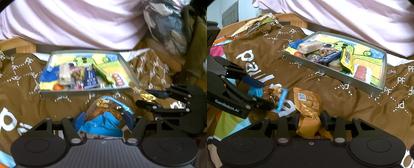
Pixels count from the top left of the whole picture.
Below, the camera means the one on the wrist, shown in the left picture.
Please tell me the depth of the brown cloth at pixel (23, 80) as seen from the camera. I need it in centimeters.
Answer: 22.6 centimeters
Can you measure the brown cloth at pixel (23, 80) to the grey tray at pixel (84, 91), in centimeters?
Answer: 21.2 centimeters
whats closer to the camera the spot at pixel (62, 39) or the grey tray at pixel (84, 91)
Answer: the grey tray at pixel (84, 91)
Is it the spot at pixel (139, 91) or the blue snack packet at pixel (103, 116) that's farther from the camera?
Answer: the spot at pixel (139, 91)
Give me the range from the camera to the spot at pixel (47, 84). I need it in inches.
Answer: 10.6 inches
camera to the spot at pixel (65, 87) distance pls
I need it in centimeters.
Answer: 28.0 centimeters
